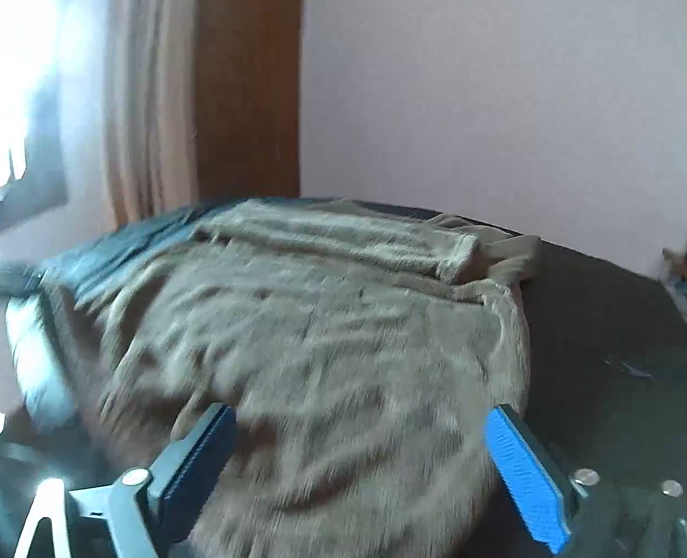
distance to the point at [174, 426] minus distance to the point at [192, 465] (millimeters) = 119
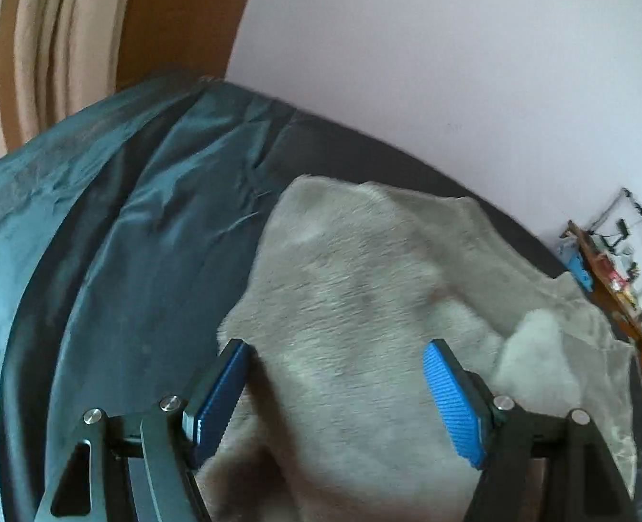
distance to the point at [528, 140] minus distance to the point at [241, 463] (millimeters) = 942
